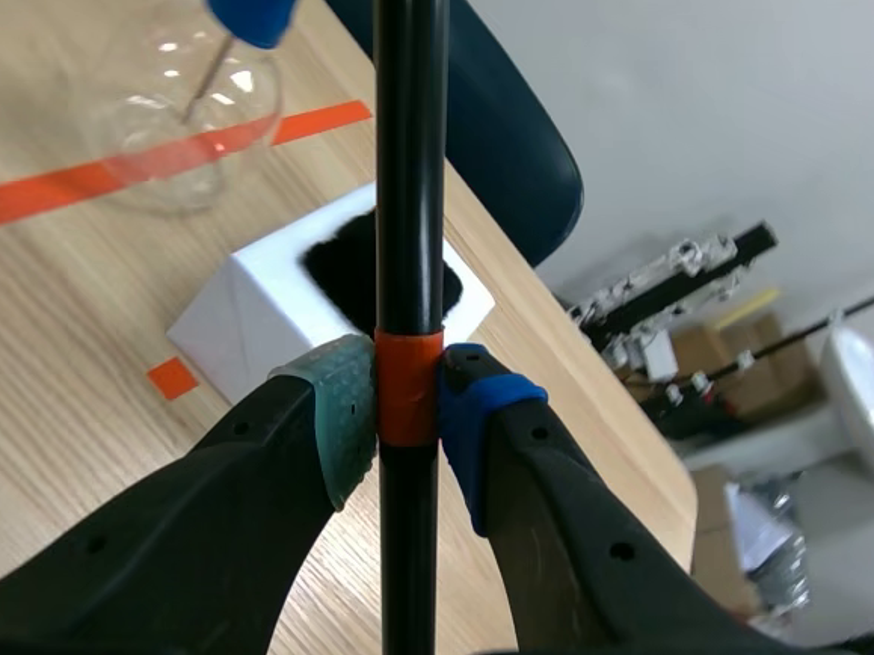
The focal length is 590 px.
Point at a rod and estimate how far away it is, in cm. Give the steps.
Position in the image: (411, 215)
Edges: (375, 350), (441, 350)
Apparent size = 441 − 375 = 66 px
Actual size ≈ 1.3 cm
Depth = focal length × actual size ÷ apparent size = 590 × 1.3 ÷ 66 = 11.6 cm
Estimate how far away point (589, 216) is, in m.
1.823
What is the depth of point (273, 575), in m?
0.091
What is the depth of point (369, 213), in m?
0.348
